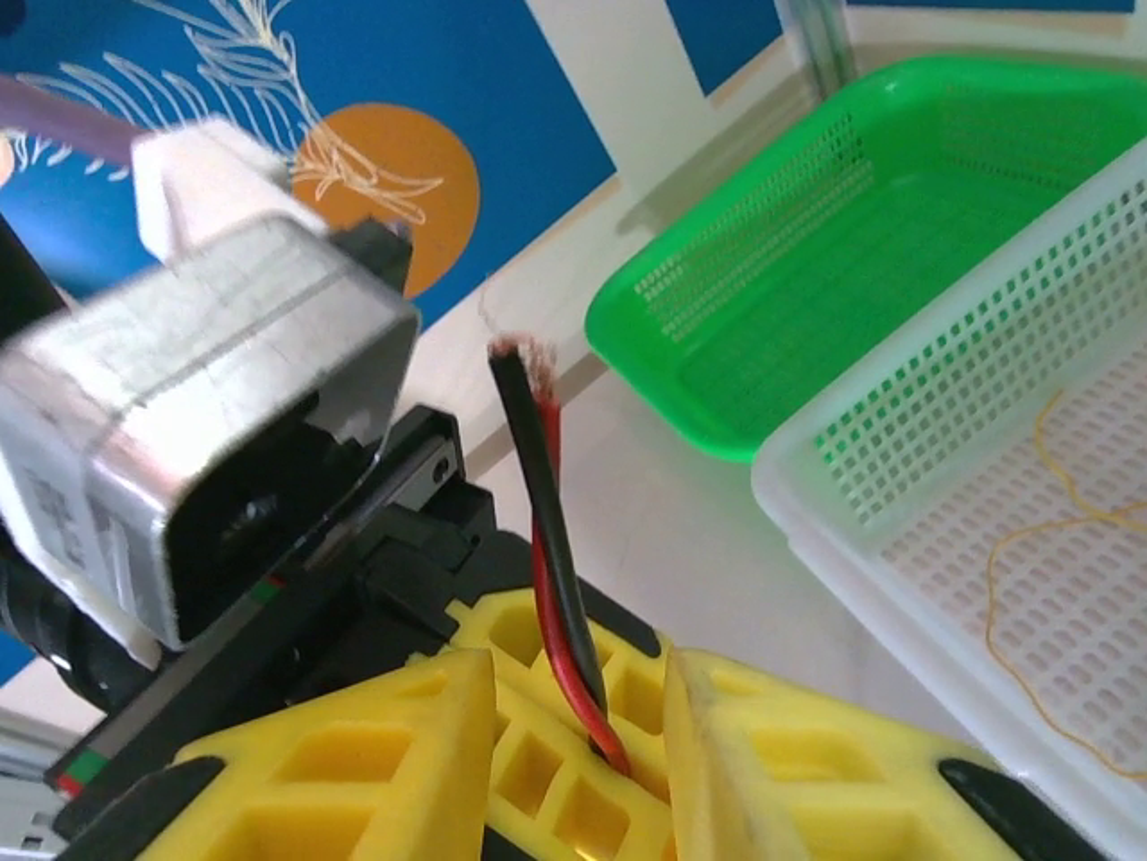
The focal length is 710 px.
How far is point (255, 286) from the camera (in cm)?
7.8
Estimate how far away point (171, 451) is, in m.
0.066
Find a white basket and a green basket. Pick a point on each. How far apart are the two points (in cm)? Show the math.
White basket: at (893, 483), depth: about 43.9 cm
Green basket: at (934, 156), depth: about 61.0 cm
Offset in the image plane: about 29.6 cm
Depth offset = 61.0 - 43.9 = 17.1 cm
Straight-line distance = sqrt(offset in the image plane^2 + depth offset^2) = sqrt(29.6^2 + 17.1^2) = 34.2 cm
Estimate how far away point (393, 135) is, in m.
0.561
